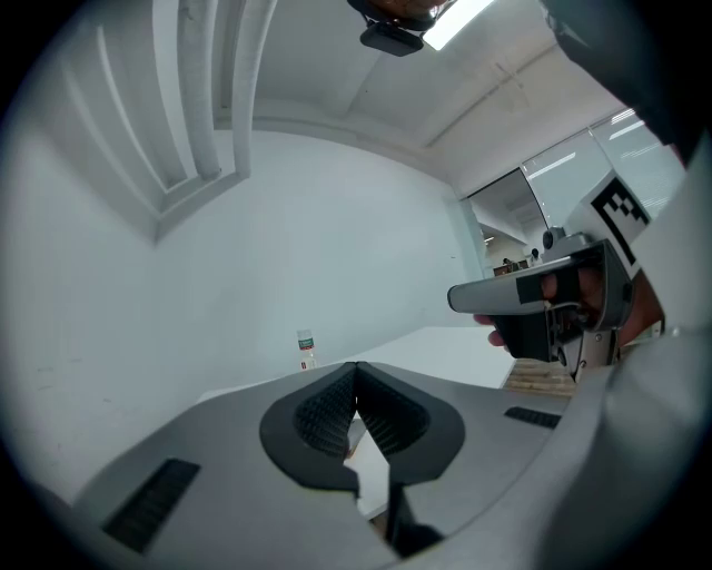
The distance from the camera to the small bottle near (305, 350) is 0.423 metres.
The distance from the camera to the surface at (292, 210) is 0.875 metres.
The distance from the camera to the surface at (494, 262) is 4.279 metres.
The distance from the camera to the surface at (243, 207) is 0.754 metres.
The distance from the camera to the surface at (270, 153) is 0.867 metres.
The distance from the camera to the surface at (336, 134) is 1.306 metres.
Out of the surface at (494, 228) and the surface at (320, 135), the one further from the camera is the surface at (494, 228).
